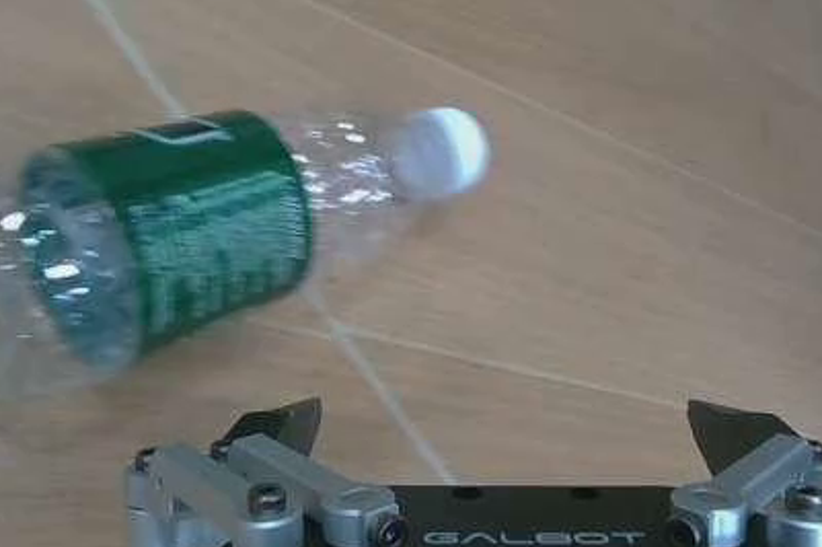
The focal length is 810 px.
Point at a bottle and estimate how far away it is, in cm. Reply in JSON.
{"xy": [118, 210], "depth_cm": 18.4}
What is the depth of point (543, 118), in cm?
40.1
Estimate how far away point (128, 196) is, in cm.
18.7
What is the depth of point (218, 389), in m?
0.248
